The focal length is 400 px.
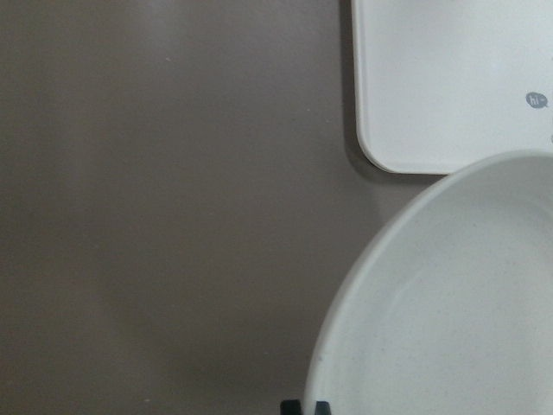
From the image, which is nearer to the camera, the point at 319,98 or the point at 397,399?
the point at 397,399

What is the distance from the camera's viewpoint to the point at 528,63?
1.215 feet

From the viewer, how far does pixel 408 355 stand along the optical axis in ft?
0.58

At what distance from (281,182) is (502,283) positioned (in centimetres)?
14.6

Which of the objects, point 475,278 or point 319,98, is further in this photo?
point 319,98

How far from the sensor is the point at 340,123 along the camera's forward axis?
0.30 m

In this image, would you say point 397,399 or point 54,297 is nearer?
point 397,399

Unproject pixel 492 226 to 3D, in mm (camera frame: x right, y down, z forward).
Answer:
(101, 8, 188)

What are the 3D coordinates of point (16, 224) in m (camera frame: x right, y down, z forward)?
(-0.145, 0.008, 0.223)

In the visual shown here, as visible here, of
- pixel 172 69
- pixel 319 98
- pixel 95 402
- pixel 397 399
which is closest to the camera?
pixel 397 399

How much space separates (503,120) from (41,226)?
0.36 metres

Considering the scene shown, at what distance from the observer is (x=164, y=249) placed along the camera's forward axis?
247 millimetres

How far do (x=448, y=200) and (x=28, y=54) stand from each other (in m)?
0.25

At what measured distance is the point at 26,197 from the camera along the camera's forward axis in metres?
0.23

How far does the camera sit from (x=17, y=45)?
9.27 inches

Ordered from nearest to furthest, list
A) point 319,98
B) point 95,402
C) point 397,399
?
point 397,399, point 95,402, point 319,98

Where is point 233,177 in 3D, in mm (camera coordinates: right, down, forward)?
(-29, -21, 267)

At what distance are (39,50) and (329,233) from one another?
0.708ft

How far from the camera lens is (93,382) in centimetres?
22.5

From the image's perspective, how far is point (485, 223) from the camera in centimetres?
18.7

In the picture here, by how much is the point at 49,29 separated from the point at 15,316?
0.17 m

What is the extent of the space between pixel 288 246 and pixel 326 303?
0.156 ft

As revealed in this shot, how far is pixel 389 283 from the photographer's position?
17.3 centimetres
